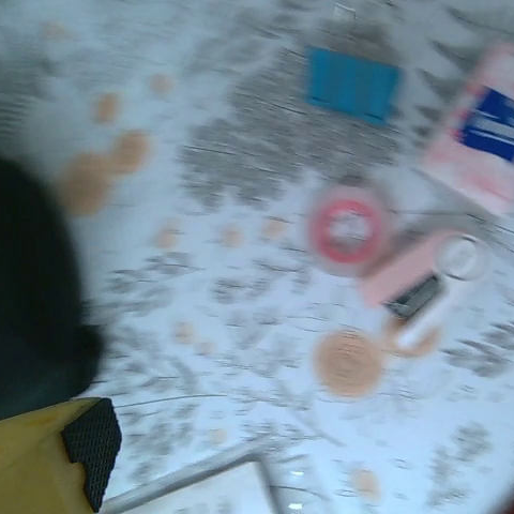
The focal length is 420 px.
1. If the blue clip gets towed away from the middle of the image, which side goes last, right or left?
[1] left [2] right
1
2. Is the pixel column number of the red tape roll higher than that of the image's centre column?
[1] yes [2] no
1
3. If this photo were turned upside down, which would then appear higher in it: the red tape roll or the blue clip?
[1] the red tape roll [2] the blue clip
1
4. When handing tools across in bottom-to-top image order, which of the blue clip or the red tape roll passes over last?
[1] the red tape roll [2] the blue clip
2
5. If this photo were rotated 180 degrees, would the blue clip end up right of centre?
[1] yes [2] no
2
